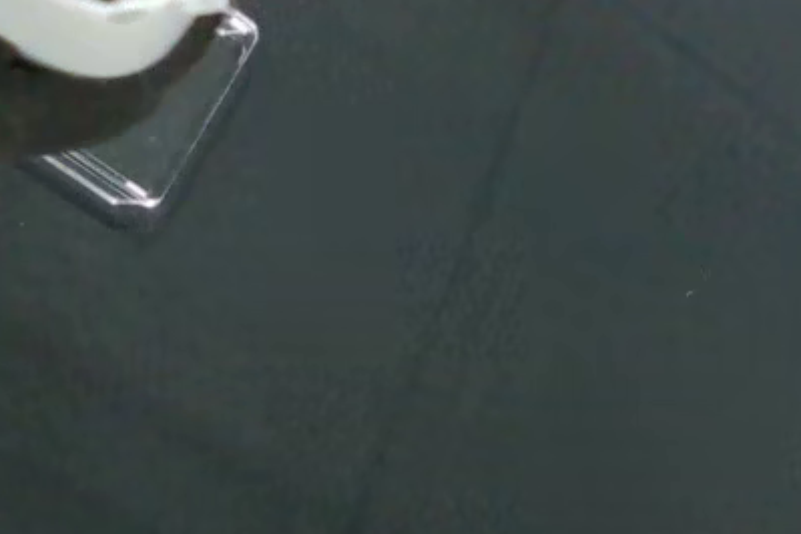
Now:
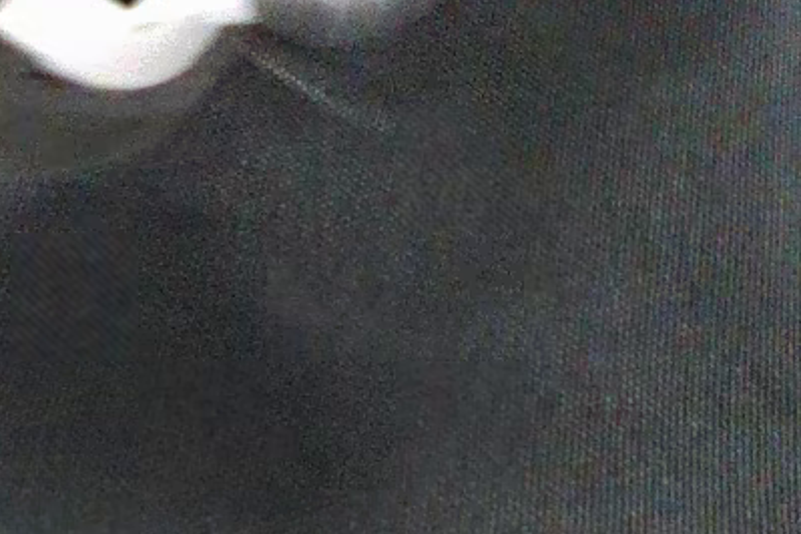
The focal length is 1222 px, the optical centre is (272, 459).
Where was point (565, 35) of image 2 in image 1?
out of view
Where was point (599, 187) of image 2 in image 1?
out of view
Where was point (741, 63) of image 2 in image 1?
out of view
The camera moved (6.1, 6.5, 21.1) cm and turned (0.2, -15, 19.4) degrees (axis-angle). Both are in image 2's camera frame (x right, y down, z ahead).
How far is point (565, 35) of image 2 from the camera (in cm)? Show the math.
In image 1: out of view, so can't triangulate
Depth by eye ≈ 14.8 cm
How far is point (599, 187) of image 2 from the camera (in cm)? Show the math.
In image 1: out of view, so can't triangulate
Depth by eye ≈ 13.8 cm
